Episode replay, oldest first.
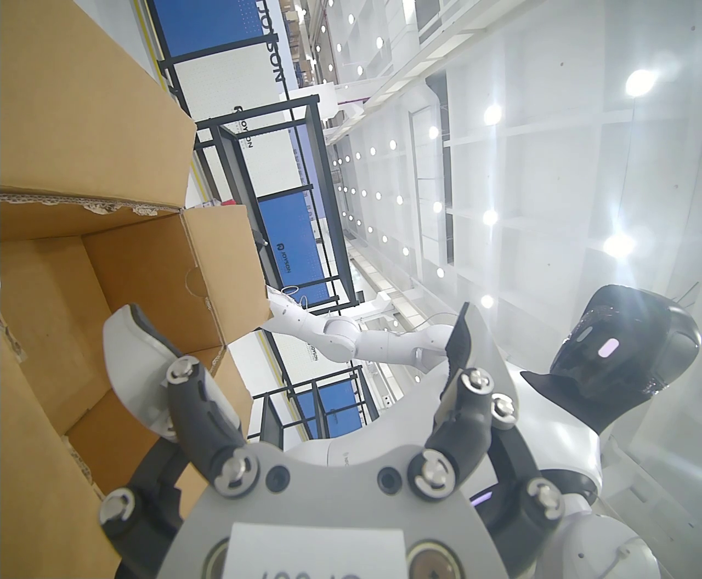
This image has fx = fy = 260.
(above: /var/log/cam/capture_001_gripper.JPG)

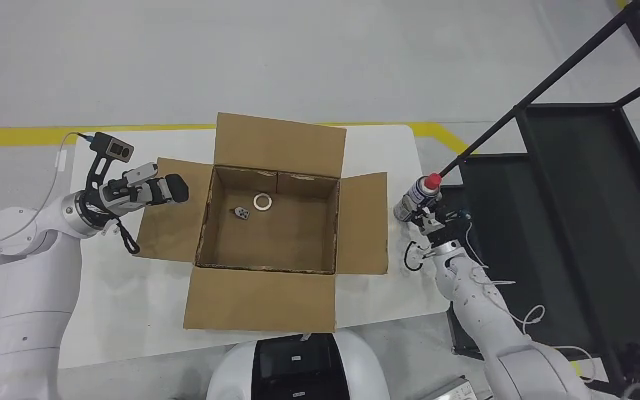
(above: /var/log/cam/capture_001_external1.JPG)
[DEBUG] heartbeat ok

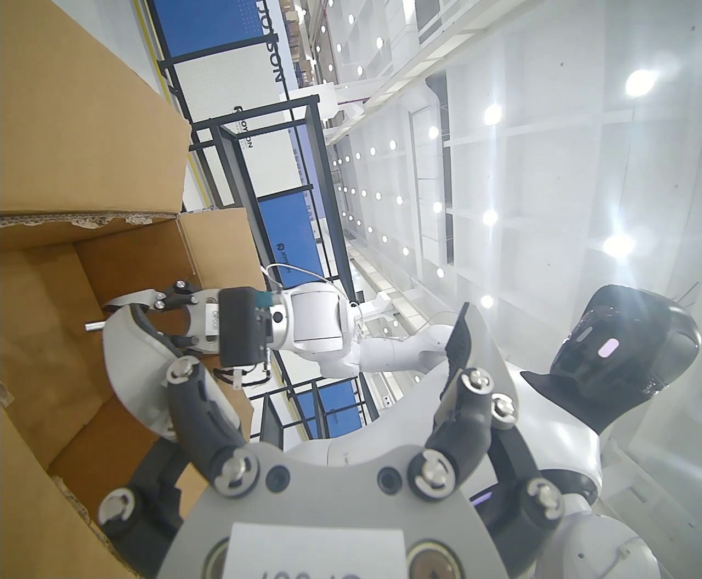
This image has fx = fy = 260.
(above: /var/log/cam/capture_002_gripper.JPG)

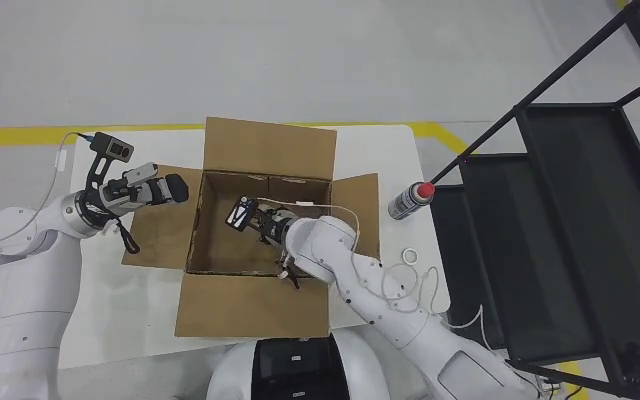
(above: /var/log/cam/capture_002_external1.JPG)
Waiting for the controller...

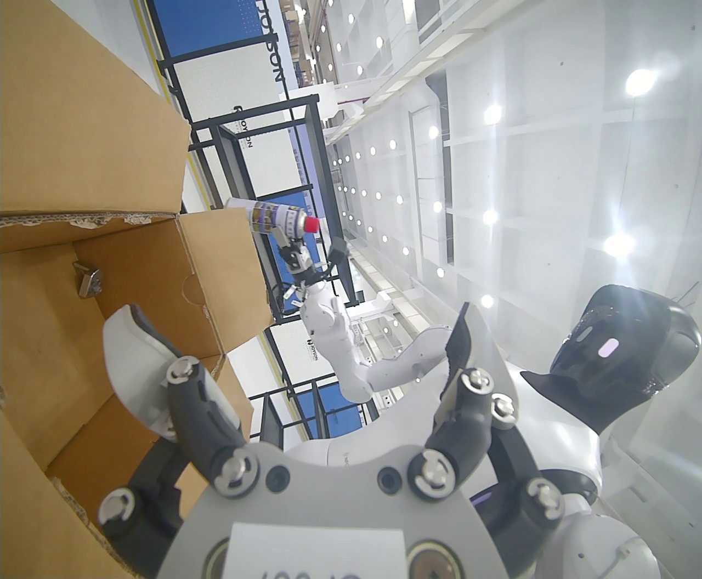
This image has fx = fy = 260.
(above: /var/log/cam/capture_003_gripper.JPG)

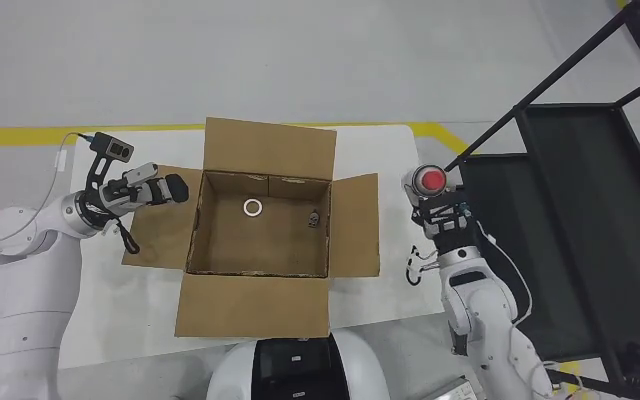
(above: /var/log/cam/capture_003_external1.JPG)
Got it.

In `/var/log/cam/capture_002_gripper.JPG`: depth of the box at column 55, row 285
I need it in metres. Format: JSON {"answer_m": 0.30}
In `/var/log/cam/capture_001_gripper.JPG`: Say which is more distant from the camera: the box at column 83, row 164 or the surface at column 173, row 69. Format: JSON {"answer": "surface at column 173, row 69"}
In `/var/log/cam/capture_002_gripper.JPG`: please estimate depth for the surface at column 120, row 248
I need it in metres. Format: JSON {"answer_m": 0.37}
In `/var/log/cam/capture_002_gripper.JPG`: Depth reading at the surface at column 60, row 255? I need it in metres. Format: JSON {"answer_m": 0.32}
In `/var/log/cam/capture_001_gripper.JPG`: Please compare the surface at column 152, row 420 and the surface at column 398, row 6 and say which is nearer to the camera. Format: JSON {"answer": "surface at column 152, row 420"}
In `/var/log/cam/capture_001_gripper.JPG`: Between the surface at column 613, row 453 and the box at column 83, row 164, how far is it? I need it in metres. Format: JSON {"answer_m": 5.70}
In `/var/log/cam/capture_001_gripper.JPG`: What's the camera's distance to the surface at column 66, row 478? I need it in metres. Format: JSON {"answer_m": 0.13}
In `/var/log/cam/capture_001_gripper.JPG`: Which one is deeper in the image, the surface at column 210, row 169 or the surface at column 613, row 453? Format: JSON {"answer": "surface at column 613, row 453"}
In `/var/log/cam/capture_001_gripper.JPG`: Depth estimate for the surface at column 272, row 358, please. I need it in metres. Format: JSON {"answer_m": 3.73}
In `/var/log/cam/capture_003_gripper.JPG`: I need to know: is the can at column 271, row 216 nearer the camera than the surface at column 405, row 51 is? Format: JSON {"answer": true}
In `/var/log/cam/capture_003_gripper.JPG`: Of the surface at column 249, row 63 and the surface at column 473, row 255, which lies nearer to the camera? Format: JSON {"answer": "surface at column 249, row 63"}
